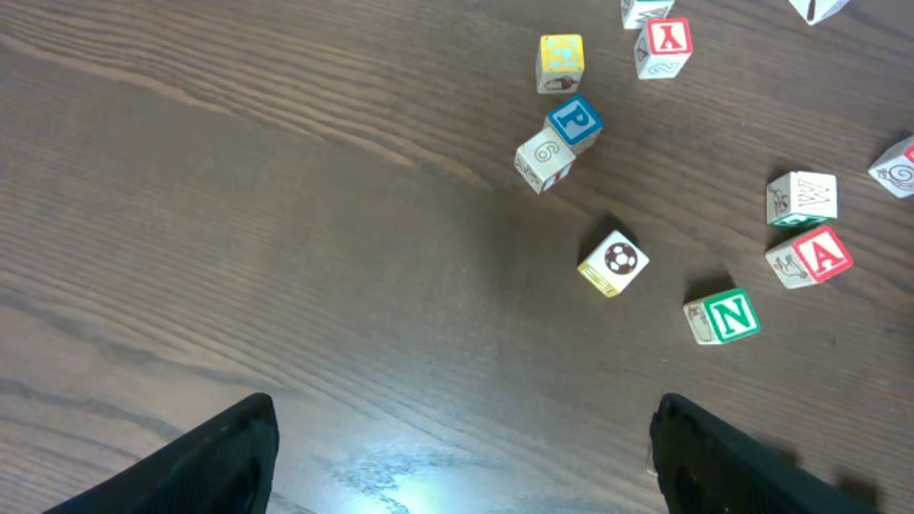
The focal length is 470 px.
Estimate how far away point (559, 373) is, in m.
0.320
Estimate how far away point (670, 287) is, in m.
0.328
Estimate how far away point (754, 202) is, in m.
0.339
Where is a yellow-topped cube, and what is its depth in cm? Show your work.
Location: (560, 59)
Edges: (537, 64), (583, 64)
Size in pixels = 583 − 537 = 46 px
Actual size ≈ 3.3 cm
Distance from the camera = focal length × actual size / size in pixels = 470 × 3.3 / 46 = 33.7 cm
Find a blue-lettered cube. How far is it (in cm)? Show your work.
Location: (576, 120)
Edges: (559, 107), (594, 142)
Size in pixels = √((594 − 559)² + (142 − 107)²) = 49 px
Actual size ≈ 3.5 cm
Distance from the camera = focal length × actual size / size in pixels = 470 × 3.5 / 49 = 33.6 cm
